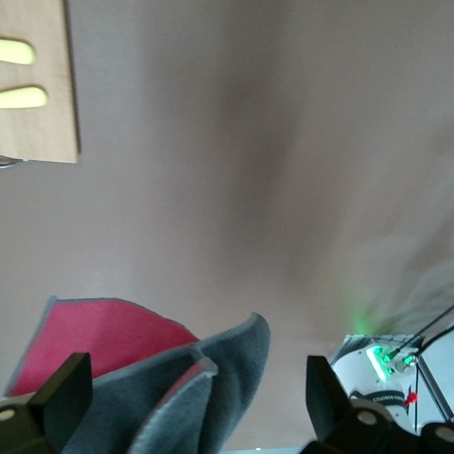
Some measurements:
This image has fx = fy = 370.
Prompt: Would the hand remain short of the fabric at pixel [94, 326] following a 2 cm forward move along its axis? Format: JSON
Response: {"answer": true}

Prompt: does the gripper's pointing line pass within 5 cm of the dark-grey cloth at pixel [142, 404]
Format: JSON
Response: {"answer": true}

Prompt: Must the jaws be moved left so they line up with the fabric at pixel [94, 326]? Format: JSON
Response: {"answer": true}

